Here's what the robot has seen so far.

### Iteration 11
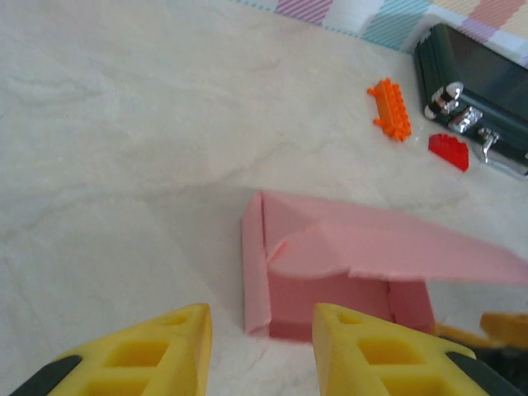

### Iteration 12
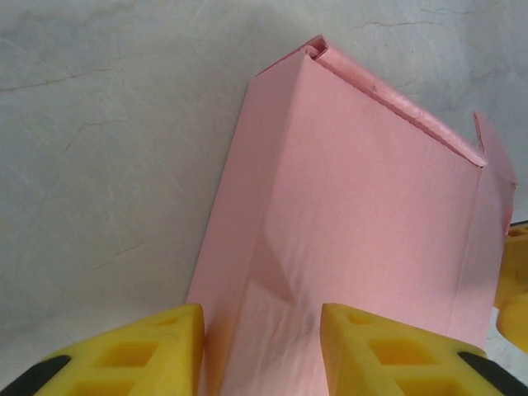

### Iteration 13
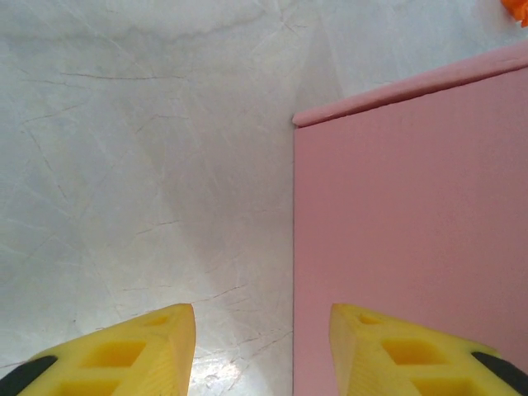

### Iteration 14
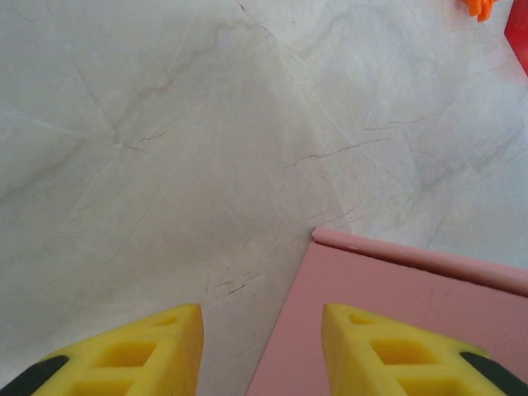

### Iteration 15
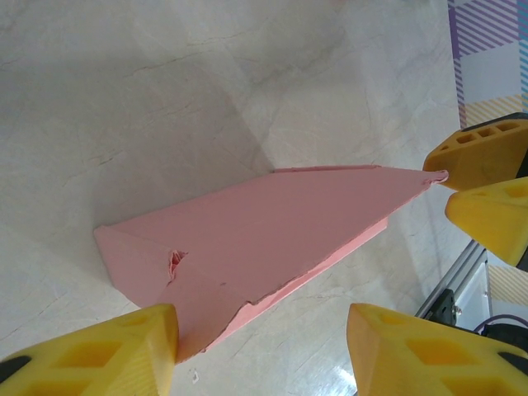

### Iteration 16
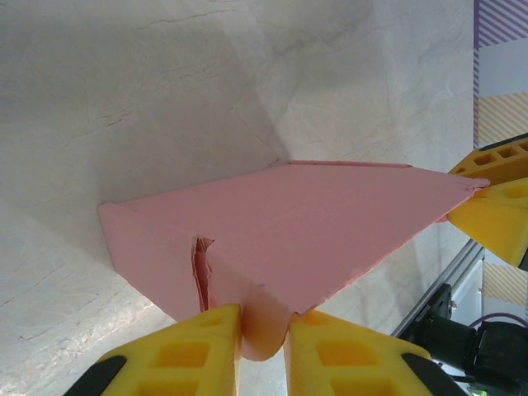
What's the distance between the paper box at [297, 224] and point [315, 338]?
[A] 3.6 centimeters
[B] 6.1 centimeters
B
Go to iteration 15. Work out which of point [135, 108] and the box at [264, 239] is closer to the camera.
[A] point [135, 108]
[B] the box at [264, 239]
B
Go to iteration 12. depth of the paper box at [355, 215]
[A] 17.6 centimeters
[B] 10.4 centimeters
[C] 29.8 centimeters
B
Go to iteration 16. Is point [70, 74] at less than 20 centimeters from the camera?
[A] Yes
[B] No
A
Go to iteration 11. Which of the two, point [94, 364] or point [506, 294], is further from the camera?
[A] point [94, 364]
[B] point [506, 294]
B
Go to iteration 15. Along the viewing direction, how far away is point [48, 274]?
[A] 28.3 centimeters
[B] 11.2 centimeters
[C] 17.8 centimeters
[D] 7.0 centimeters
C
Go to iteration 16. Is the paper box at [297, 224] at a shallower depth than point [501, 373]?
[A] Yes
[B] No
A
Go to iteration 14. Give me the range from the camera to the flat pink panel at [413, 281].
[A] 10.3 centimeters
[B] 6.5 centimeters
A
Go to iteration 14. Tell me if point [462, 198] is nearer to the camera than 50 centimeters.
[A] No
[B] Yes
B
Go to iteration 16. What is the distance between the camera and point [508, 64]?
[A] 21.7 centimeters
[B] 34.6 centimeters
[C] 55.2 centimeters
C
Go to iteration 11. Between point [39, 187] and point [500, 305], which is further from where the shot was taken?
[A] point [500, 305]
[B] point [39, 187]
A
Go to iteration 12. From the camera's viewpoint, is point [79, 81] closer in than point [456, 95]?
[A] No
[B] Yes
B
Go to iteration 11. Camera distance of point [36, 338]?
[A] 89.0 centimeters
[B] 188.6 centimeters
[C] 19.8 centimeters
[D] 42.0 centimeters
C
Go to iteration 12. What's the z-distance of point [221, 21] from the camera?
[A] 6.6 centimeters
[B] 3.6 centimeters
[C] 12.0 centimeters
C
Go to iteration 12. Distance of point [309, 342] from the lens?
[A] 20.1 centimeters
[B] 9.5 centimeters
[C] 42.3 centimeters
B
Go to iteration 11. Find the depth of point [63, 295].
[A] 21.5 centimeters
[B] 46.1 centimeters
A
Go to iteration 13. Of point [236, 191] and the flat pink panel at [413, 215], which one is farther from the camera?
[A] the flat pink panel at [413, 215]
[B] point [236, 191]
B
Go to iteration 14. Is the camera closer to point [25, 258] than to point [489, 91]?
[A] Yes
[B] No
A
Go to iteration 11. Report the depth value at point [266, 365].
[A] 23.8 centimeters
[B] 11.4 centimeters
A
